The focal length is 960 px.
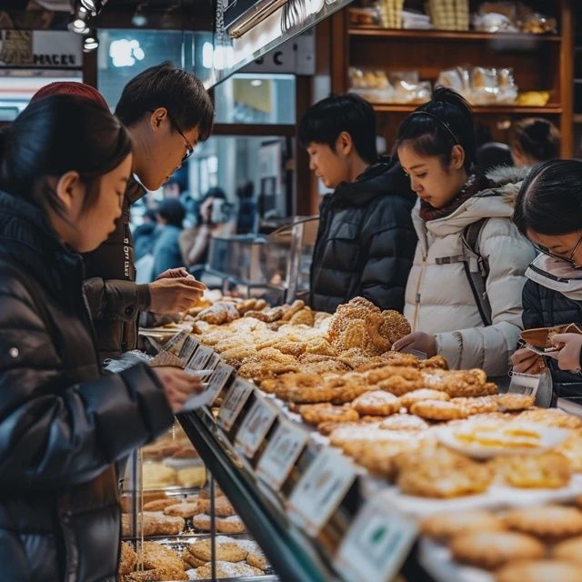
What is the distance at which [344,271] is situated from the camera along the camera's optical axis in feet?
12.8

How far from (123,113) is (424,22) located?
11.9ft

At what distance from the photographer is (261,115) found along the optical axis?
6.52 meters

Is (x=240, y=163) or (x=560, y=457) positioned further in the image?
(x=240, y=163)

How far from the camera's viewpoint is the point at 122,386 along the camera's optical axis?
179cm

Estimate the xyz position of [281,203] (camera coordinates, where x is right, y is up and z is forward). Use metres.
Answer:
(-0.07, 0.66, 7.18)

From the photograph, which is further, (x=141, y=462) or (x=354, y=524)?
(x=141, y=462)

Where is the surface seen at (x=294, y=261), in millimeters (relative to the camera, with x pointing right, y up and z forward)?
(17, 153, 4961)

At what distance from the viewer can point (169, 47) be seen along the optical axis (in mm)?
5520

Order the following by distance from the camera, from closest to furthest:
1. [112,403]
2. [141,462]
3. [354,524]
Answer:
[354,524] < [112,403] < [141,462]

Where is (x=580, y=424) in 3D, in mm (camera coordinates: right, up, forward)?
(577, -265, 1905)

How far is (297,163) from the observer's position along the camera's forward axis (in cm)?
654

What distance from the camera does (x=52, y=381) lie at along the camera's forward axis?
1.78 metres

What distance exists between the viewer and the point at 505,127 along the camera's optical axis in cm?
661

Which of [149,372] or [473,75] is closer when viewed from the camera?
[149,372]

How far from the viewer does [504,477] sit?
4.81 ft

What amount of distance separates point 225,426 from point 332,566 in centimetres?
83

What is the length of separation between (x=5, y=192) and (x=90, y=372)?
1.30ft

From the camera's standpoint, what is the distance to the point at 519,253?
123 inches

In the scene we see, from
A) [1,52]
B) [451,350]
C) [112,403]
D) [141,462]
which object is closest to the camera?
[112,403]

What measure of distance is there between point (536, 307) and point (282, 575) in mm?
1694

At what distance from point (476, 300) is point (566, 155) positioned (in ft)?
11.5

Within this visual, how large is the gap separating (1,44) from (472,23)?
3.06m
